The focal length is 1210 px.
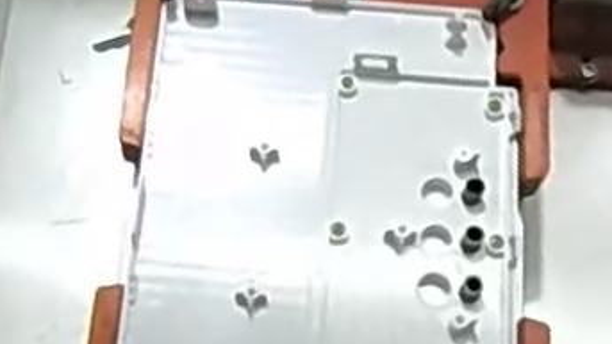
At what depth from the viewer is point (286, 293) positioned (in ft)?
1.40

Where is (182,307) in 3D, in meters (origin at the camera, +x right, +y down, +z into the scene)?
(-0.043, 0.047, 0.422)

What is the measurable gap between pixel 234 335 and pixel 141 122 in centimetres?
8.9

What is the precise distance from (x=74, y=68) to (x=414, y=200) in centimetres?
17.2

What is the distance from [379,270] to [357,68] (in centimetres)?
7.9

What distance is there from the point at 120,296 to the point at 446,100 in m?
0.14

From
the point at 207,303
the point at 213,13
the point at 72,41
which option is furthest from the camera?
the point at 72,41

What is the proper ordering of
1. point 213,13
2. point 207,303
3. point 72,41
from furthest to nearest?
point 72,41, point 213,13, point 207,303

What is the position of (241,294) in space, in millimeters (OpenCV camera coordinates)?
(-23, 43, 425)

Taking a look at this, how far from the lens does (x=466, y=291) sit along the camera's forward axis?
1.411 ft

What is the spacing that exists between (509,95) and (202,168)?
0.393 feet

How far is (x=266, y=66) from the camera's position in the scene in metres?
0.46

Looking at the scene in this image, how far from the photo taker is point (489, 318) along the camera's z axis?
42.9 centimetres

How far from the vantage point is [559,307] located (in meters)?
0.50

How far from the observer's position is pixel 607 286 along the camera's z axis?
1.654ft

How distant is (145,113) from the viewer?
0.45m

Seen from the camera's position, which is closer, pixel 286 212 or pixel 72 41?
pixel 286 212

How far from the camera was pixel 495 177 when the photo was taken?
0.45 m

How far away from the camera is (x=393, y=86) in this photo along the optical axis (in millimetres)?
461

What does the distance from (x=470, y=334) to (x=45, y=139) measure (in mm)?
201

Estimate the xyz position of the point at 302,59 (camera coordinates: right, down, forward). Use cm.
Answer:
(-0.1, -4.3, 46.1)

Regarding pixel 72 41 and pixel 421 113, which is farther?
pixel 72 41
